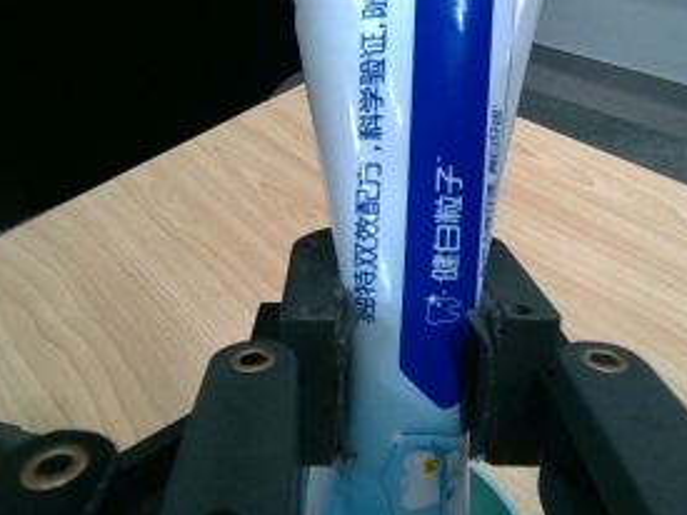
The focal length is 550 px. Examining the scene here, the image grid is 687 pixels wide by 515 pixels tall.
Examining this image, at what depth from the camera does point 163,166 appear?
46.1cm

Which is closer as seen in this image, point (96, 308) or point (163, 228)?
point (96, 308)

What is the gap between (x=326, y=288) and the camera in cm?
8.2

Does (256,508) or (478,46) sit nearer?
(256,508)

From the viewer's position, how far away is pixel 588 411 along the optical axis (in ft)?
0.203

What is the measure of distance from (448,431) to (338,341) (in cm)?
2.3

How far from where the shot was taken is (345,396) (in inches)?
3.35

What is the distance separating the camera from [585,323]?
30.6 cm

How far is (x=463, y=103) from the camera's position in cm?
7.2

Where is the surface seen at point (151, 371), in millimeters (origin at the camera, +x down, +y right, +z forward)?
(65, -111, 316)

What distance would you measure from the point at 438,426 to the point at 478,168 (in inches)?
1.53

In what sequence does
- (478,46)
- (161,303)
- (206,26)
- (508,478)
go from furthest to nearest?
(206,26)
(161,303)
(508,478)
(478,46)

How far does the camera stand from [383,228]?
77mm

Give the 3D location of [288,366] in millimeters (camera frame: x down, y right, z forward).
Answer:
(14, -7, 69)

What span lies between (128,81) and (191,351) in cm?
43.0

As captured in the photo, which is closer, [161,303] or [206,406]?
[206,406]

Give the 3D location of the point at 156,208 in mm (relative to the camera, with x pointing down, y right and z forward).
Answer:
(-38, -146, 422)

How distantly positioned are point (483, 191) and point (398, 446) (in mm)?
40

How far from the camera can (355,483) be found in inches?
3.37

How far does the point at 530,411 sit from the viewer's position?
7.7 cm

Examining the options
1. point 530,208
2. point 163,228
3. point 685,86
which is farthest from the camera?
point 685,86

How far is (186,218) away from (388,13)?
1.185 feet
